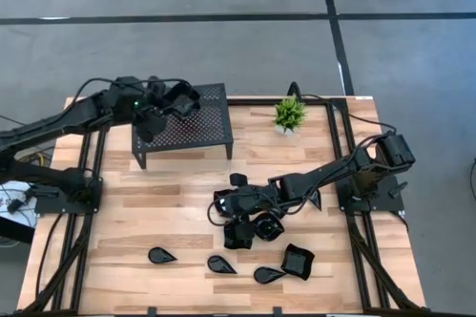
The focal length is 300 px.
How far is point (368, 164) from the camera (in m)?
0.656
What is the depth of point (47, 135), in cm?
67.4
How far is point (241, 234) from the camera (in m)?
0.828
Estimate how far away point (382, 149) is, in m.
0.685
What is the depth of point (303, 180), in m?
0.745
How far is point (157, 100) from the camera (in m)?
0.809
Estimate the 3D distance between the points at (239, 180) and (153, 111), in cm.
32.7
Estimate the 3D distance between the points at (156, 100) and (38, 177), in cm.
36.7
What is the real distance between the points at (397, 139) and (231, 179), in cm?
43.5
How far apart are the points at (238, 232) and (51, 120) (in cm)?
54.2
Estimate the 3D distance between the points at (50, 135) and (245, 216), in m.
0.542
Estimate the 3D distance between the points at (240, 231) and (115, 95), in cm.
47.8
